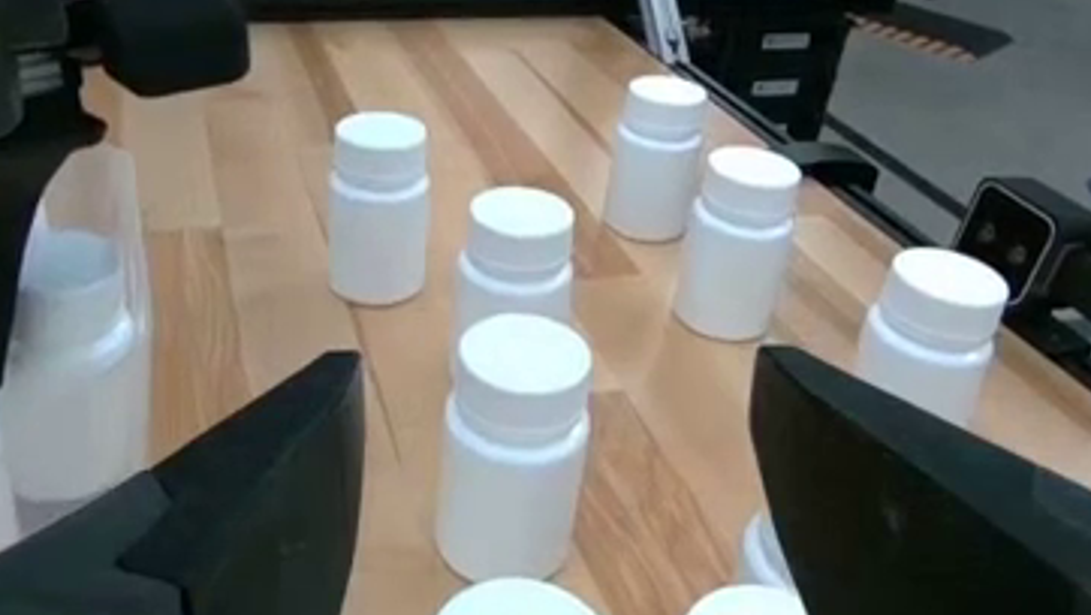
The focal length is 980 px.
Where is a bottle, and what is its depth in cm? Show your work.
Position in the image: (522, 363)
Opposite edges: (443, 442), (581, 455)
Apparent size = √((581 − 443)² + (455 − 442)²) = 139 px
Actual size ≈ 3.7 cm
Distance from the camera = focal length × actual size / apparent size = 980 × 3.7 / 139 = 26.1 cm
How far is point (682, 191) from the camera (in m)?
0.453
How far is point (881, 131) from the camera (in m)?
2.900
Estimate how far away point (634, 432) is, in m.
0.341
